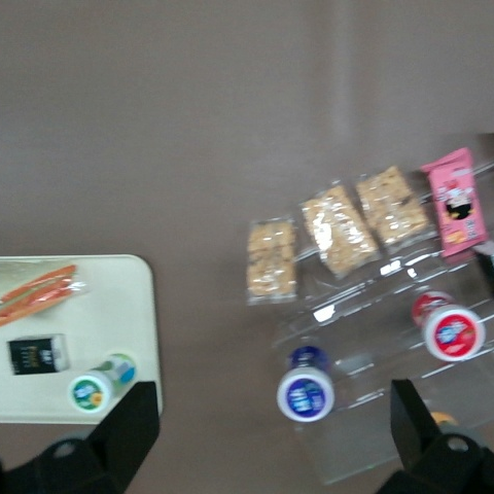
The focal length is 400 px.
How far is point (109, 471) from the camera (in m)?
0.104
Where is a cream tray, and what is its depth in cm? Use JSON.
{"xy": [93, 308], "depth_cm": 59.5}
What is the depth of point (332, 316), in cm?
56.7
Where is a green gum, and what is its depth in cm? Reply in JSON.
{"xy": [93, 392], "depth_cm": 52.1}
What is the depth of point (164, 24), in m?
0.538
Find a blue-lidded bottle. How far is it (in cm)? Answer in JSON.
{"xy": [305, 392], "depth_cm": 40.8}
